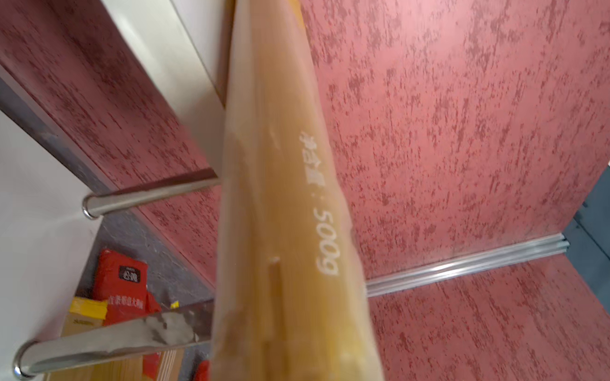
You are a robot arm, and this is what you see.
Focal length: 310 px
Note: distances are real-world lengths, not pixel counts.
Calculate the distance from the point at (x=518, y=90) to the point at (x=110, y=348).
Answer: Estimated: 617 millimeters.
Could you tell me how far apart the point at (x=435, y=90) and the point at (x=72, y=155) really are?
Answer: Close to 553 millimeters.
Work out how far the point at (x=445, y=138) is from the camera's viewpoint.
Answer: Depth: 552 millimeters.
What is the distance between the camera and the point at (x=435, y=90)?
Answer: Approximately 475 millimeters.
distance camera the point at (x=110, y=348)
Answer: It's about 290 millimeters away.
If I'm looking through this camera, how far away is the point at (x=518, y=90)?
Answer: 490 millimeters from the camera.
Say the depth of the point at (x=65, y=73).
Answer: Somewhere near 412 millimeters.
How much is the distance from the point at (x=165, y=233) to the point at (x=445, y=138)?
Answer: I'd say 585 millimeters.
